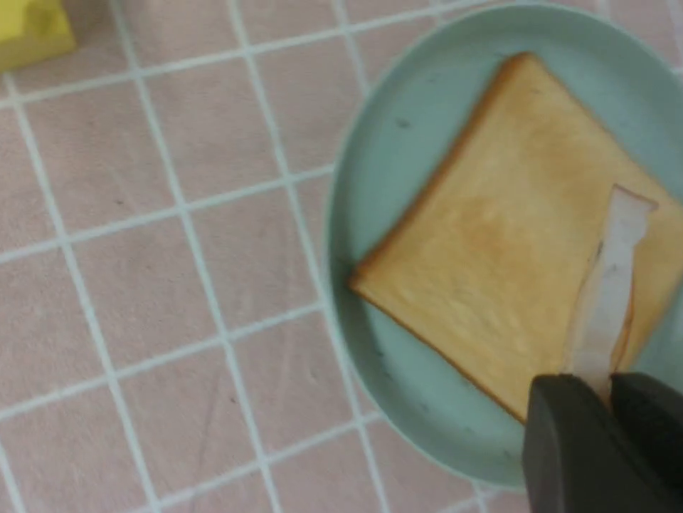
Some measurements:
Q1. Work out whether the spot at pixel (55, 418) or the spot at pixel (339, 368) is the more distant one.
A1. The spot at pixel (339, 368).

Q2. Work out whether the spot at pixel (26, 435) or the spot at pixel (559, 241) is the more distant one.
A2. The spot at pixel (559, 241).

Q3. What's the depth of the spot at pixel (437, 184) in this frame, in cm?
A3. Around 25.0 cm.

Q4. In this picture, how far from the camera is the spot at pixel (358, 177), in cm?
A4. Around 25.1 cm.

Q5. How far away does the spot at pixel (300, 126) sit from the point where this was shot, in cm?
A5. Around 24.6 cm.

